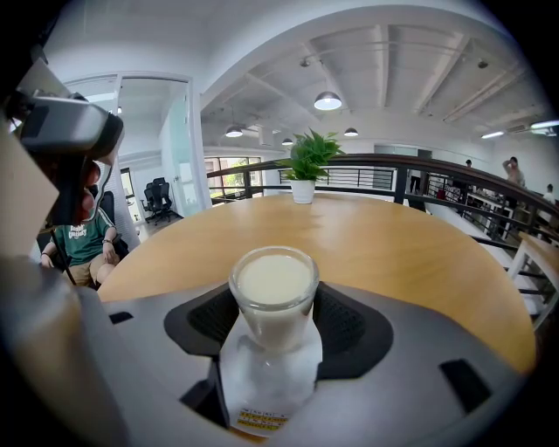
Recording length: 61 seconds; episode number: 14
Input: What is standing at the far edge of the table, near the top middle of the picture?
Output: A green potted plant
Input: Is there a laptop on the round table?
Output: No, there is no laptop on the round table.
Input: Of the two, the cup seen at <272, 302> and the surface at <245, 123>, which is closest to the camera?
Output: The cup seen at <272, 302>.
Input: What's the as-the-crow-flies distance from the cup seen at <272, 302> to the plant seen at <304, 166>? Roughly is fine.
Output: My estimate is 492 millimeters.
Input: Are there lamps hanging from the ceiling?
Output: Yes, several lamps hang from the ceiling.
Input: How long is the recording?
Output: The recording is 61 seconds long.
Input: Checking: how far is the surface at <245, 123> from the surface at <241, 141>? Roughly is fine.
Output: Estimated: 791 millimeters.
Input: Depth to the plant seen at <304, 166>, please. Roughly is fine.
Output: The camera is 476 millimeters from the plant seen at <304, 166>.
